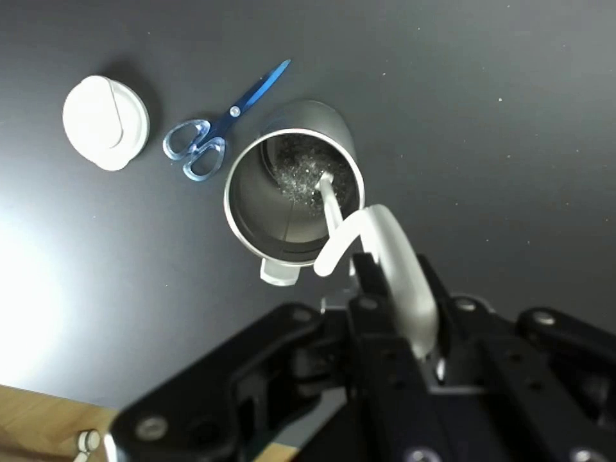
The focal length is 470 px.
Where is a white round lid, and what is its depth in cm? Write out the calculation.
Position in the image: (106, 120)
Endpoints: (76, 149), (133, 93)
Span in the image = √((133 - 76)² + (149 - 93)²) = 80 px
Real span ≈ 8.6 cm
Distance from the camera = focal length × real span / span in the image = 470 × 8.6 / 80 = 50.5 cm
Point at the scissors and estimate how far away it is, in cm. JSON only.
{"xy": [208, 140], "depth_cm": 49.8}
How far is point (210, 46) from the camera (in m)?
0.47
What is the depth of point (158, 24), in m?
0.47
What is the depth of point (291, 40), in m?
0.47
